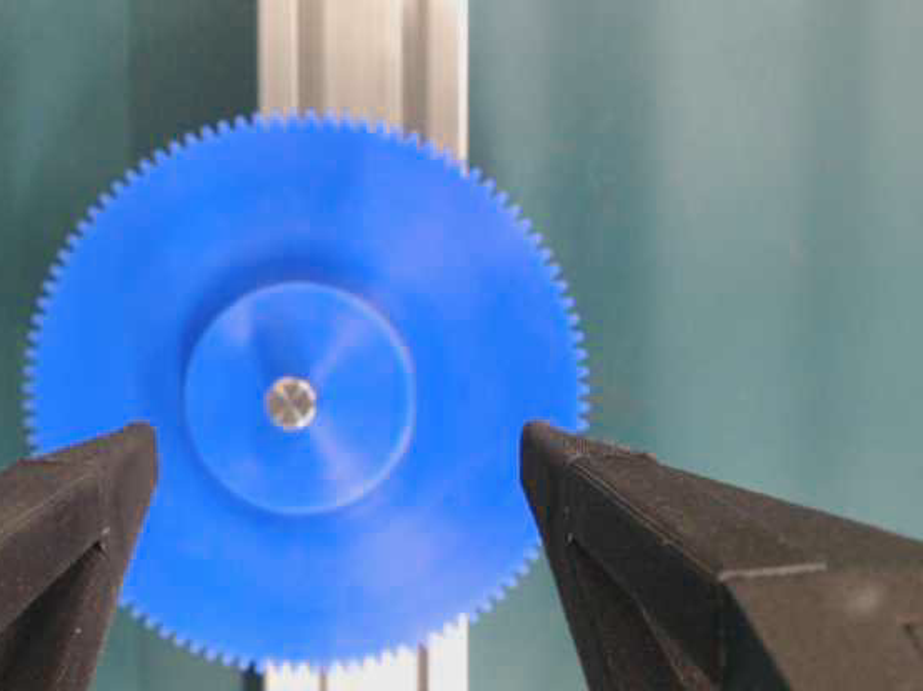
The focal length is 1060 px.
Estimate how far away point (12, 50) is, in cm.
32.5
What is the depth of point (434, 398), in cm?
27.4
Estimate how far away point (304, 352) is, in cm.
26.8
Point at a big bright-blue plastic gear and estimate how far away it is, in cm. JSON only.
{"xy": [332, 253], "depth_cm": 27.4}
